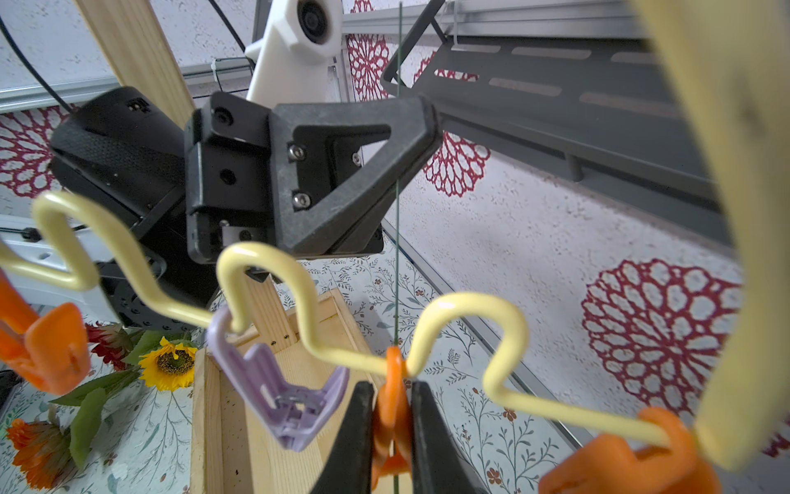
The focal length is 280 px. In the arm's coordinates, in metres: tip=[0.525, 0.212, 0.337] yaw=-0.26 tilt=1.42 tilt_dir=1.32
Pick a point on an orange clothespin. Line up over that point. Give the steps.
Orange clothespin: pixel (393, 410)
Spot straight below the gripper: (393, 399)
Offset right in the picture: about 0.001 m
Offset up in the picture: about -0.010 m
Picture right, in the arm's axes = (cos(yaw), sin(yaw)) = (cos(-0.26), sin(-0.26)) = (0.966, -0.257)
Picture up, in the arm's axes = (-sin(yaw), cos(yaw)) = (0.257, 0.966)
Move = offset right * picture right + offset up * picture up = 0.001 * (0.966, -0.257) + (-0.010) * (0.257, 0.966) = (-0.002, -0.010) m
Goal = tip + move = (0.525, 0.212) + (-0.002, -0.010) = (0.523, 0.202) m
Distance to move = sqrt((-0.002)^2 + (-0.010)^2) = 0.010 m
Lined up already (within 0.02 m)? 0.010 < 0.02, so yes
